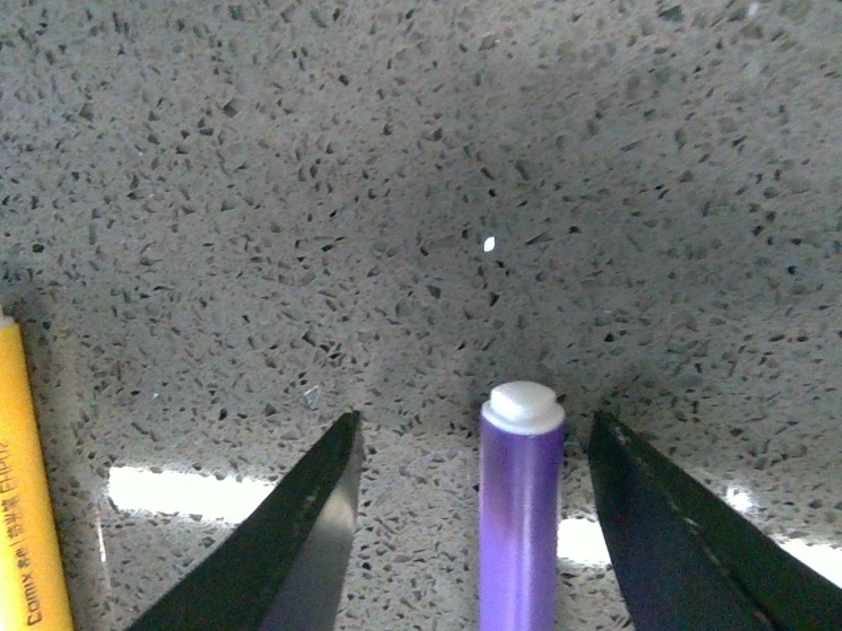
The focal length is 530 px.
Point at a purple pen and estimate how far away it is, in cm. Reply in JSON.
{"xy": [521, 427], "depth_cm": 9.2}
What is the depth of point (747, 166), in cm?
9.0
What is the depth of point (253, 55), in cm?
9.7
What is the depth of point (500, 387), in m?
0.098
